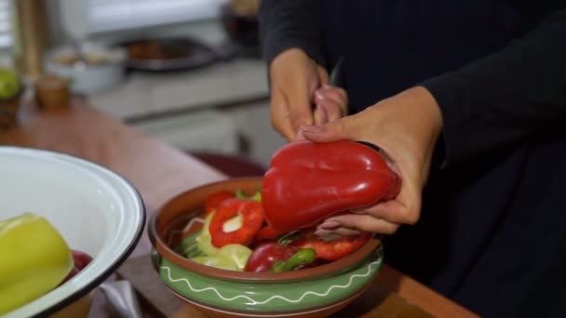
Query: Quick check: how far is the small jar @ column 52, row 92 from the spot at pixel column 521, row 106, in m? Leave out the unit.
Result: 0.786
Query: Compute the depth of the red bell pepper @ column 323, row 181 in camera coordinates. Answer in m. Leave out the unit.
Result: 0.847
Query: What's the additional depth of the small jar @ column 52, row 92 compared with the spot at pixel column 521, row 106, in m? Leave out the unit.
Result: 0.563
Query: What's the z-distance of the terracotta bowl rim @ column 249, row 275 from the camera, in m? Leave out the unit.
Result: 0.804
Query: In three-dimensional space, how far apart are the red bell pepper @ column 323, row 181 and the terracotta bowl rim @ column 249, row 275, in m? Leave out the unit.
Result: 0.101
